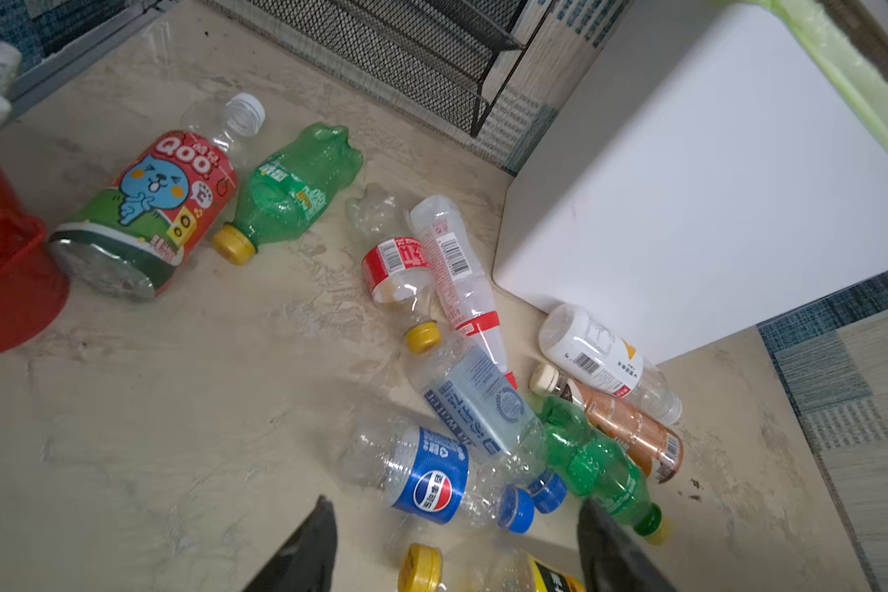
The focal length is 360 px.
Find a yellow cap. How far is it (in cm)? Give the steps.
Position in the image: (421, 564)
Edge pixels: (399, 569), (440, 580)
Size in the image = sqrt((440 - 399)**2 + (580 - 569)**2) = 42 px
Real size ~ 2.8 cm
Distance from the camera = focal length * real size / size in the image = 360 * 2.8 / 42 = 24.0 cm
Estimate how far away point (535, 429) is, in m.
0.306
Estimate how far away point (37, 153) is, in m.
0.275
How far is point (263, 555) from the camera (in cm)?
22.9
